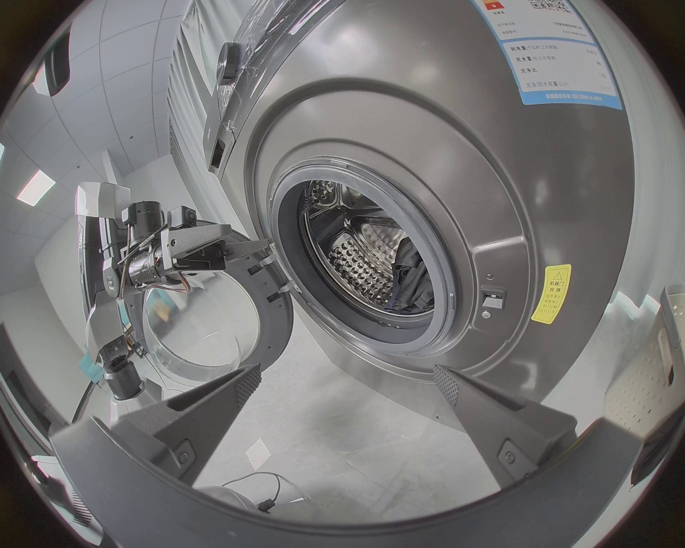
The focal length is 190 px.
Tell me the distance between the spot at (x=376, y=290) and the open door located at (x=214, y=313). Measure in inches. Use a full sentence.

A straight line from the spot at (x=376, y=290) to the open door located at (x=214, y=313) would be 17.8 inches long.

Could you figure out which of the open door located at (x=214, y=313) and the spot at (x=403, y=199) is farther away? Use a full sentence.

Seen from the camera, of the open door located at (x=214, y=313) and the spot at (x=403, y=199) the further one is the open door located at (x=214, y=313).

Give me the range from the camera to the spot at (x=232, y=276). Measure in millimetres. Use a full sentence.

The depth of the spot at (x=232, y=276) is 359 millimetres.

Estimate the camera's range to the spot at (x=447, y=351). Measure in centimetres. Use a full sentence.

Relative to the camera, the spot at (x=447, y=351) sits at a depth of 20.8 centimetres.

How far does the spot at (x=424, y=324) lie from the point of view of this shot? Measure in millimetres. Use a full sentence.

The spot at (x=424, y=324) is at a depth of 288 millimetres.

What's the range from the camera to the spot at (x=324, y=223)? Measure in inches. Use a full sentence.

The depth of the spot at (x=324, y=223) is 20.9 inches.

